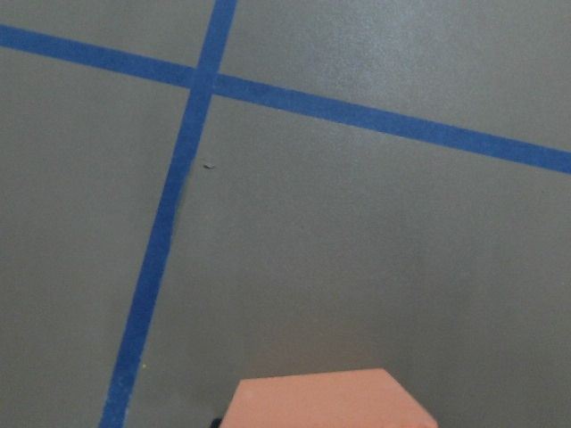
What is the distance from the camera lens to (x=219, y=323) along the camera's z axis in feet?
0.573

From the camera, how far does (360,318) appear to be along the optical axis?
0.176m

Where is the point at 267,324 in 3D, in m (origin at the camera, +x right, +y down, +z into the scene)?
(-0.008, 0.048, 0.175)

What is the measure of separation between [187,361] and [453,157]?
0.480ft

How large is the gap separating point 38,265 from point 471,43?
21.8 cm

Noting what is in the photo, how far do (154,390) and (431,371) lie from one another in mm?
116

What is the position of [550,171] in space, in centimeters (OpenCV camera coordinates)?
(11.9, -1.8, 18.5)

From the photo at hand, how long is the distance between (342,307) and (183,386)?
2.93 inches

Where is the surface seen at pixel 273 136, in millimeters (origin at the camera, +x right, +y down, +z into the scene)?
(-6, -34, 185)

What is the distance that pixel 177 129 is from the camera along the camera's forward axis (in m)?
0.185

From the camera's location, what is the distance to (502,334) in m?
0.176

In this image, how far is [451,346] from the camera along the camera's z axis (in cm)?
17.5

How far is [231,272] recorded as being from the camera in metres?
0.177

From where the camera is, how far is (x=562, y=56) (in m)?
0.191

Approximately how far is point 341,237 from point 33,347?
13.8cm

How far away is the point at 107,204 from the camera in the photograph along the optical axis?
0.180 m

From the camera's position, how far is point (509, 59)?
7.51 inches
